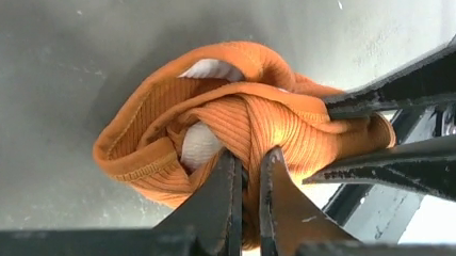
Measured only along the gripper's pointing direction, how far away from the fingertips is the cloth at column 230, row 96?

The approach-axis offset between the TCP and the cloth is 0.8 cm.

